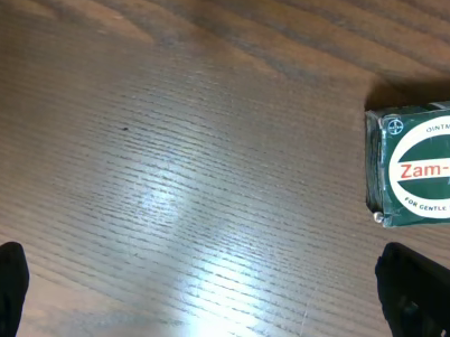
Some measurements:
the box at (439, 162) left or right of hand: right
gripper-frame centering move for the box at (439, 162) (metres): right 0.124, down 0.021
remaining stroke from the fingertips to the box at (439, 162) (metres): 0.090
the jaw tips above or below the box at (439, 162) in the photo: below
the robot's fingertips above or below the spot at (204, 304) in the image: above
